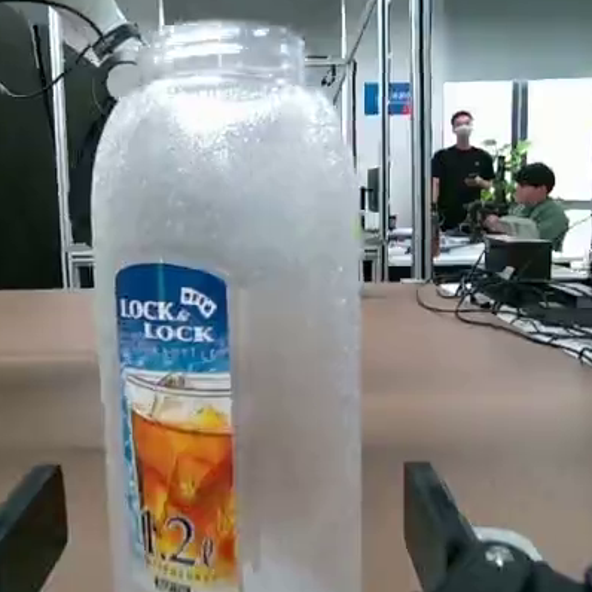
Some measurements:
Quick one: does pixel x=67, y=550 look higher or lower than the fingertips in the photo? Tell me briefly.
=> In the photo, pixel x=67, y=550 appears lower than the fingertips.
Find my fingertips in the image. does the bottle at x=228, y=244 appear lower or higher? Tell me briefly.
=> The bottle at x=228, y=244 is higher in the image.
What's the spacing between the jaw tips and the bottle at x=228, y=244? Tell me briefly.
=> Distance from the fingertips to the bottle: 6 centimetres.
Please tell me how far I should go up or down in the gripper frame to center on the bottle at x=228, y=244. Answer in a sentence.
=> It's 6 centimetres up in the gripper's frame.
